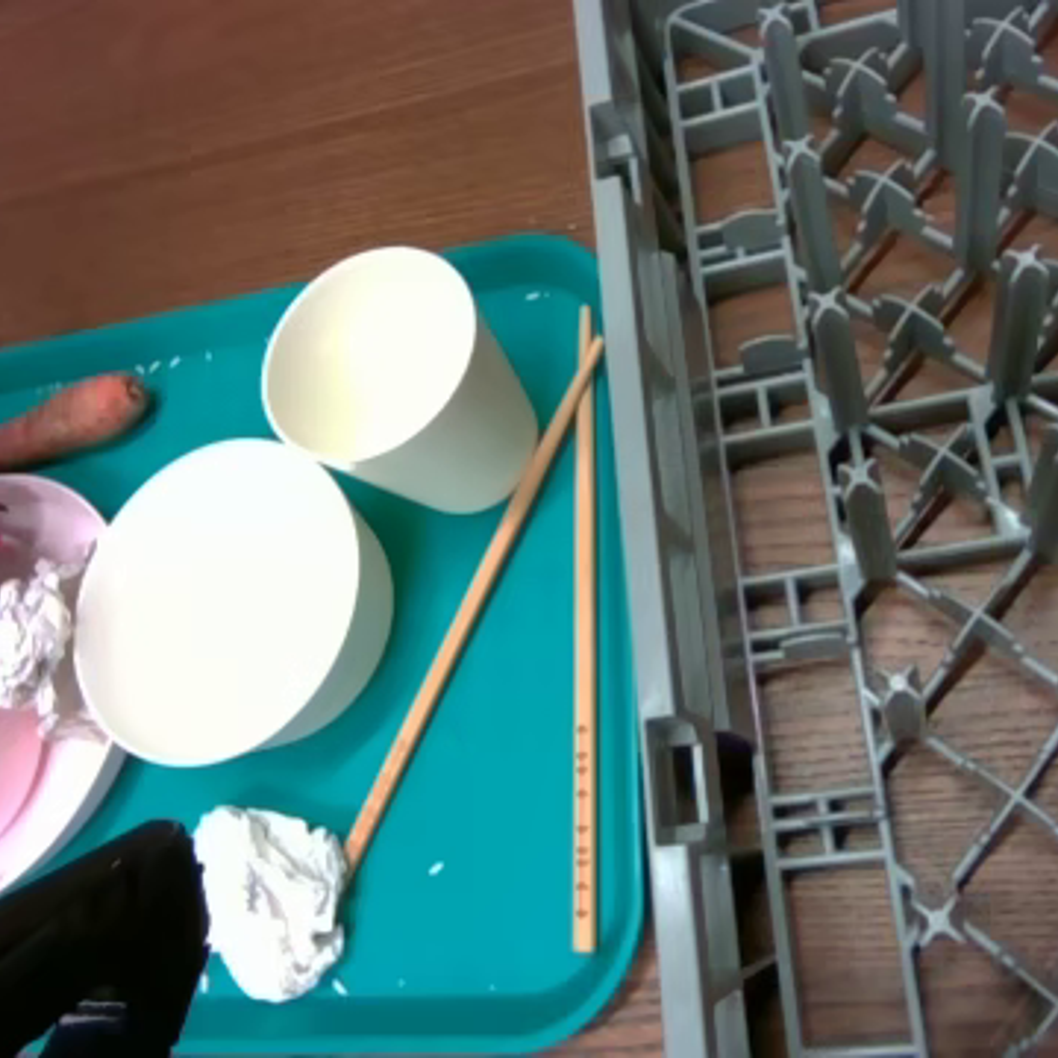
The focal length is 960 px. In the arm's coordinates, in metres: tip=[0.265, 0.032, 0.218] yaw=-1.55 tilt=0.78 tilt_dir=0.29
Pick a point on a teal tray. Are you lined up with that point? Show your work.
Teal tray: pixel (462, 974)
Where the gripper would land, going straight down: (830, 849)
Error right in the picture: about -0.126 m
Error up in the picture: about -0.042 m
Picture right, in the arm's axes = (cos(yaw), sin(yaw)) = (cos(-1.55), sin(-1.55)) = (0.021, -1.000)
Picture up, in the arm's axes = (-sin(yaw), cos(yaw)) = (1.000, 0.021)
Move = error right * picture right + error up * picture up = -0.126 * (0.021, -1.000) + (-0.042) * (1.000, 0.021) = (-0.045, 0.125) m
Goal = tip + move = (0.265, 0.032) + (-0.045, 0.125) = (0.220, 0.157) m
Distance to move = sqrt((-0.045)^2 + 0.125^2) = 0.133 m
Lined up (within 0.02 m)? 0.133 >= 0.02, so no
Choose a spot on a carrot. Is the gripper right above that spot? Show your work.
Carrot: pixel (95, 409)
Where the gripper would land, going straight down: (830, 849)
Error right in the picture: about -0.311 m
Error up in the picture: about 0.178 m
Picture right, in the arm's axes = (cos(yaw), sin(yaw)) = (cos(-1.55), sin(-1.55)) = (0.021, -1.000)
Picture up, in the arm's axes = (-sin(yaw), cos(yaw)) = (1.000, 0.021)
Move = error right * picture right + error up * picture up = -0.311 * (0.021, -1.000) + 0.178 * (1.000, 0.021) = (0.171, 0.315) m
Goal = tip + move = (0.265, 0.032) + (0.171, 0.315) = (0.436, 0.347) m
Distance to move = sqrt(0.171^2 + 0.315^2) = 0.358 m
Lined up (within 0.02 m)? 0.358 >= 0.02, so no
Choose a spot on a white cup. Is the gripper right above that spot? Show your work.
White cup: pixel (398, 398)
Where the gripper would land, going straight down: (830, 849)
Error right in the picture: about -0.149 m
Error up in the picture: about 0.155 m
Picture right, in the arm's axes = (cos(yaw), sin(yaw)) = (cos(-1.55), sin(-1.55)) = (0.021, -1.000)
Picture up, in the arm's axes = (-sin(yaw), cos(yaw)) = (1.000, 0.021)
Move = error right * picture right + error up * picture up = -0.149 * (0.021, -1.000) + 0.155 * (1.000, 0.021) = (0.152, 0.152) m
Goal = tip + move = (0.265, 0.032) + (0.152, 0.152) = (0.417, 0.184) m
Distance to move = sqrt(0.152^2 + 0.152^2) = 0.215 m
Lined up (within 0.02 m)? 0.215 >= 0.02, so no
